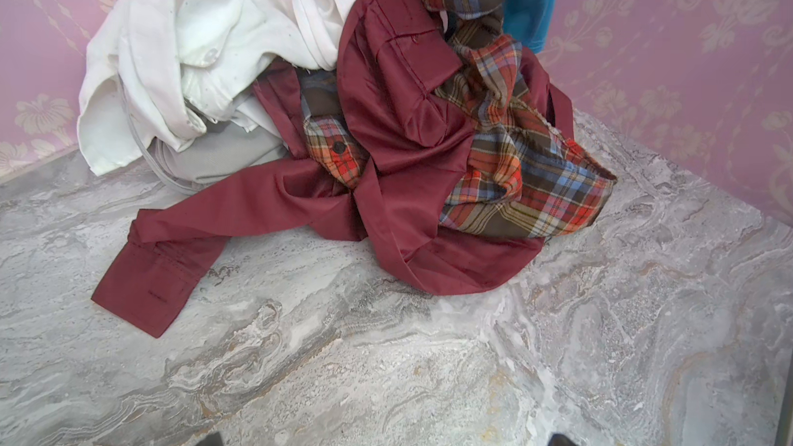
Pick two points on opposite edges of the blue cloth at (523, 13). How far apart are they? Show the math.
Actual size ≈ 4.3 cm
Edges: (504, 13), (552, 13)
Size in pixels = 552 - 504 = 48 px
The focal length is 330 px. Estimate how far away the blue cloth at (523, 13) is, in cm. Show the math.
Depth = focal length * actual size / size in pixels = 330 * 4.3 / 48 = 29.6 cm
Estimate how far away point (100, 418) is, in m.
0.252
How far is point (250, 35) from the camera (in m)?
0.284
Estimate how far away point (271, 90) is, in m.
0.314
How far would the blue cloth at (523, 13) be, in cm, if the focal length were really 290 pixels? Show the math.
Depth = focal length * actual size / size in pixels = 290 * 4.3 / 48 = 26.0 cm
